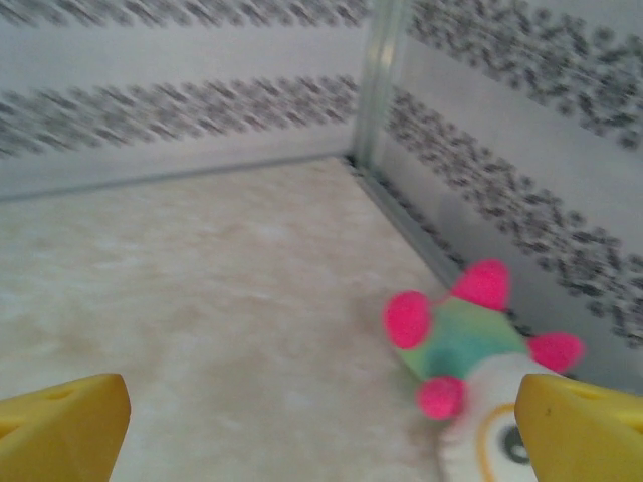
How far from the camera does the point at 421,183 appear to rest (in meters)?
0.53

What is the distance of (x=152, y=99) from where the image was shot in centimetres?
46.6

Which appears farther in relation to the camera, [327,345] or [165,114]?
[165,114]

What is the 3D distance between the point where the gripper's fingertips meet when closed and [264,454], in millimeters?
210

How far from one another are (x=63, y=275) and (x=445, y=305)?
0.34 m

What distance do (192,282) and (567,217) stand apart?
1.142 ft

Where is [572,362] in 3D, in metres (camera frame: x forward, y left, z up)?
(0.278, -0.178, -0.083)

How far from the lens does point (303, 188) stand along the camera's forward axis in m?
0.52

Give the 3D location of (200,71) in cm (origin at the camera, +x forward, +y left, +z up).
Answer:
(46.9, 14.5, 20.7)

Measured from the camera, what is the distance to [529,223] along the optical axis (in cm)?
38.6

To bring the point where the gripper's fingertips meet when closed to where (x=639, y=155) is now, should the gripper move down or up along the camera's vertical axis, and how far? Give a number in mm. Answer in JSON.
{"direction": "up", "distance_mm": 101}

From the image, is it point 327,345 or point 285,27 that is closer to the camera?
point 327,345

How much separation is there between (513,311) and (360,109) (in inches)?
13.85

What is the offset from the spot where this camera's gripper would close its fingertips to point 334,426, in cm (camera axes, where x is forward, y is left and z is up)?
(19.5, -0.8, -9.7)

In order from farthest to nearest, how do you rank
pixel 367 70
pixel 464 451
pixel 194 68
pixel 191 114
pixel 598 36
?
1. pixel 367 70
2. pixel 191 114
3. pixel 194 68
4. pixel 598 36
5. pixel 464 451

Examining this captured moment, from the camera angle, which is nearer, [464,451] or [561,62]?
[464,451]

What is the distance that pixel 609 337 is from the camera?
0.33 metres

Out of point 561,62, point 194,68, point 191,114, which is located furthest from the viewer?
point 191,114

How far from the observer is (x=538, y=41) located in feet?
1.12

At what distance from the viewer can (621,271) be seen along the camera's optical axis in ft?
1.03

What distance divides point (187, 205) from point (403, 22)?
13.87 inches

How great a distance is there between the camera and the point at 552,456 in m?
0.08

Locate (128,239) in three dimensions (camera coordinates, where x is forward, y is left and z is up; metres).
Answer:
(0.413, 0.203, 0.006)

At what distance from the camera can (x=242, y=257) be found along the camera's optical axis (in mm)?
410

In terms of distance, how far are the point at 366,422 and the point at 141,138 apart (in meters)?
0.42

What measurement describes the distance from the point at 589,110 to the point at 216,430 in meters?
0.38

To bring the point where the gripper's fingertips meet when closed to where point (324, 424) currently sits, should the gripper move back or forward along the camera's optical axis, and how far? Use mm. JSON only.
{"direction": "forward", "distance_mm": 195}
